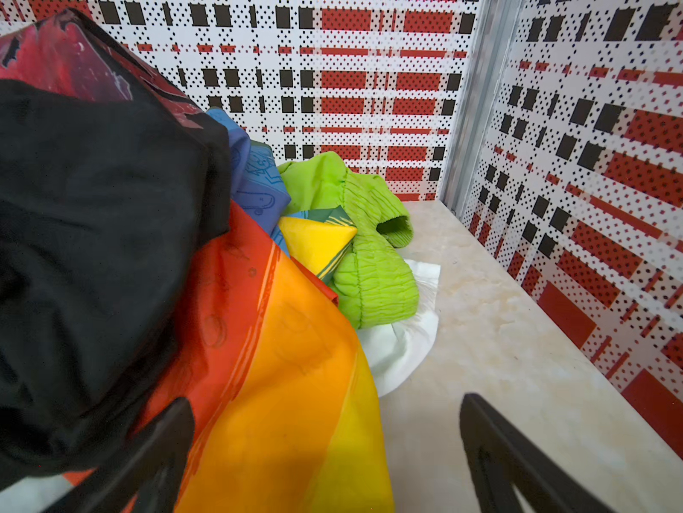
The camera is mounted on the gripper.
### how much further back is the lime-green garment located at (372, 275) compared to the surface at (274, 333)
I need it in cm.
8.0

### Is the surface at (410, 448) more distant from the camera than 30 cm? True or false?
false

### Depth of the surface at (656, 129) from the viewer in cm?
24.6

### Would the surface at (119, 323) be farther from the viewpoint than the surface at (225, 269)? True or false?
false

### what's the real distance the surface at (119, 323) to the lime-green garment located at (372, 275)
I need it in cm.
15.8

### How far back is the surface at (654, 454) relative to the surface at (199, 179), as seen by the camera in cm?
8.9

